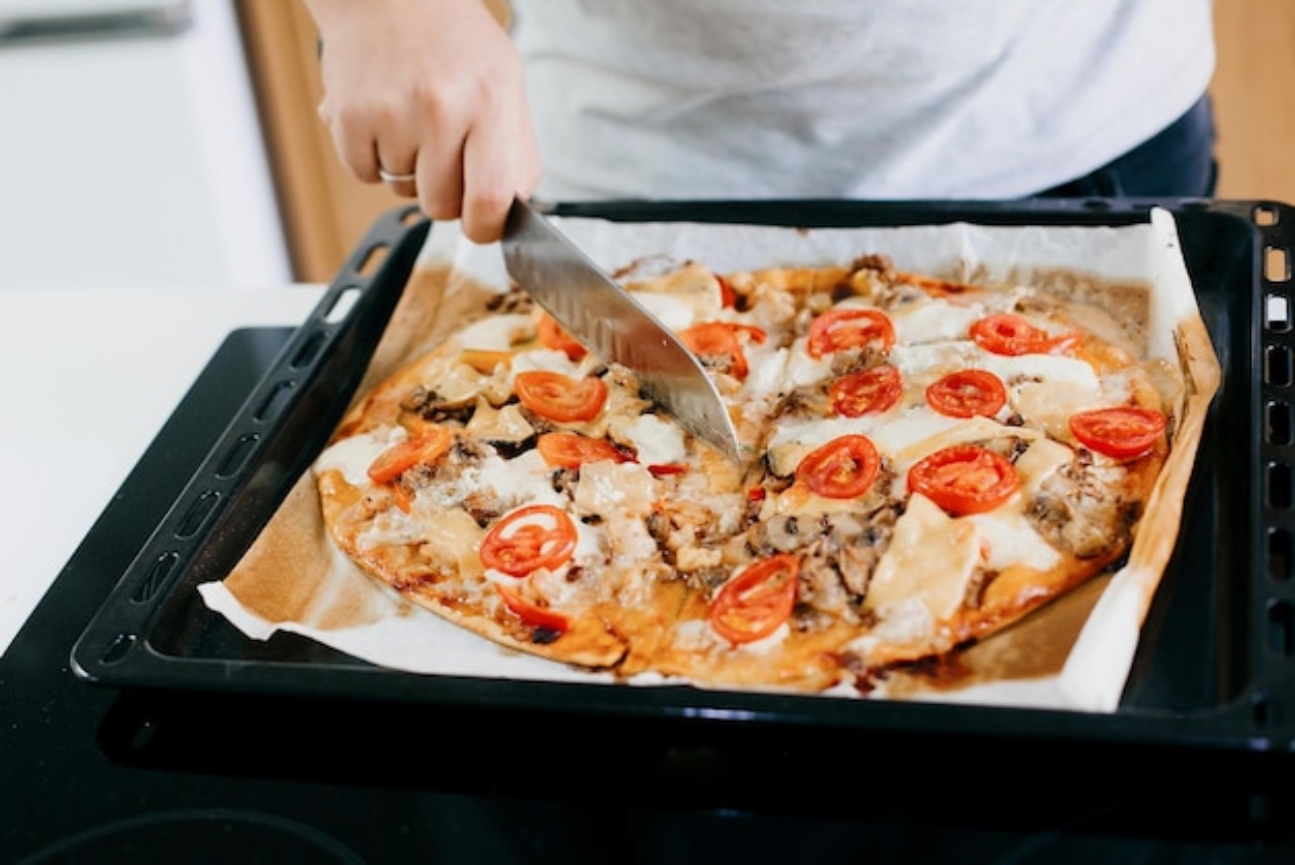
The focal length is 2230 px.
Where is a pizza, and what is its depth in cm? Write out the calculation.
Location: (822, 495)
Endpoints: (325, 508), (1169, 439)
Size in pixels = sqrt((1169 - 325)^2 + (508 - 439)^2) = 847 px
Actual size: about 33.5 cm
Distance = focal length * actual size / size in pixels = 2230 * 33.5 / 847 = 88.2 cm
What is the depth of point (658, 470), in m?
0.903
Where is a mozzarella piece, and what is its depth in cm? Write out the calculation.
Location: (925, 561)
Endpoints: (884, 615), (956, 520)
Size in pixels = sqrt((956 - 884)^2 + (615 - 520)^2) = 119 px
Actual size: about 4.4 cm
Distance = focal length * actual size / size in pixels = 2230 * 4.4 / 119 = 82.5 cm
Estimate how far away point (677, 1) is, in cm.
100.3
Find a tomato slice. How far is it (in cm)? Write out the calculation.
Location: (965, 479)
Endpoints: (909, 476), (1018, 481)
Size in pixels = sqrt((1018 - 909)^2 + (481 - 476)^2) = 109 px
Actual size: about 4.2 cm
Distance = focal length * actual size / size in pixels = 2230 * 4.2 / 109 = 85.9 cm
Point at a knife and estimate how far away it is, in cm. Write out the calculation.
Location: (615, 325)
Endpoints: (507, 222), (741, 458)
Size in pixels = sqrt((741 - 507)^2 + (458 - 222)^2) = 332 px
Actual size: about 13.8 cm
Distance = focal length * actual size / size in pixels = 2230 * 13.8 / 332 = 92.7 cm
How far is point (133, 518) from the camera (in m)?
0.924
